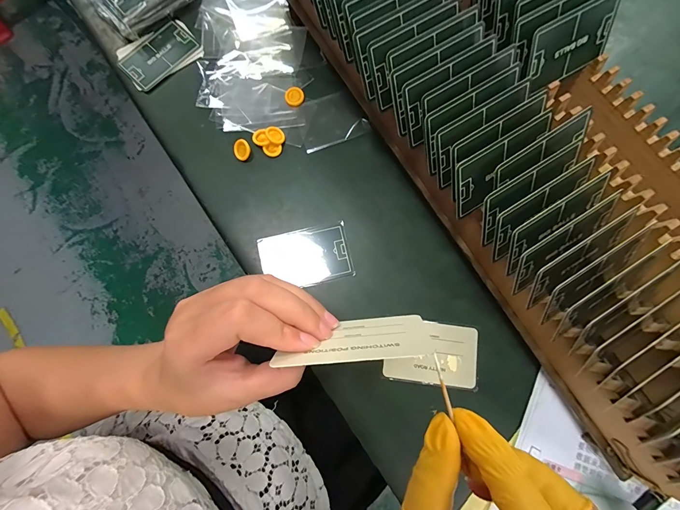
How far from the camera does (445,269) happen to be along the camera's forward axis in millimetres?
308

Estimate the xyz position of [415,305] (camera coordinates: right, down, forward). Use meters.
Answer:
(0.073, 0.049, 0.301)

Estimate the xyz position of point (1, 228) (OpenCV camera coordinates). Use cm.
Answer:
(-121.3, -9.4, 111.9)

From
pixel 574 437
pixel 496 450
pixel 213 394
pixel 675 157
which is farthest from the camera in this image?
pixel 574 437

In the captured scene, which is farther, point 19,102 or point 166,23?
point 19,102

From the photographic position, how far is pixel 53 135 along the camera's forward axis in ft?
3.905

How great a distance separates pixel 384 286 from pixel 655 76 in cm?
37.0

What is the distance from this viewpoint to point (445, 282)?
1.000 feet

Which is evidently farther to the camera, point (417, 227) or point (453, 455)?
point (417, 227)

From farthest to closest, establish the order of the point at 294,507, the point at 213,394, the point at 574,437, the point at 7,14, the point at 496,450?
the point at 7,14, the point at 294,507, the point at 574,437, the point at 213,394, the point at 496,450

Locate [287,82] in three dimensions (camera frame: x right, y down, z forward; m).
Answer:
(-0.058, -0.191, 0.345)

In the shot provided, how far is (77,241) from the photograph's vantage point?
1098 millimetres

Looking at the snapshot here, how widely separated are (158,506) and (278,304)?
0.532 ft

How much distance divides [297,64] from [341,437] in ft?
1.546

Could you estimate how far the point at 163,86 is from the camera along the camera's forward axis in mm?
351

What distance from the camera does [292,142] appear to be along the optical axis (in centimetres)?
33.5

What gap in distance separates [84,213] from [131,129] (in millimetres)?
357

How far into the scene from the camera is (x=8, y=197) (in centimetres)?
114.2

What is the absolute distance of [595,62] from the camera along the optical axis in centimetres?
26.0

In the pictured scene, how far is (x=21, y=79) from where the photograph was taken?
1.226 m

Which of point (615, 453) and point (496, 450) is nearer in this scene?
point (496, 450)

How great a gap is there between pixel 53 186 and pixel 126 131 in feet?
1.061

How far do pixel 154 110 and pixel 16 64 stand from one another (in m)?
1.584
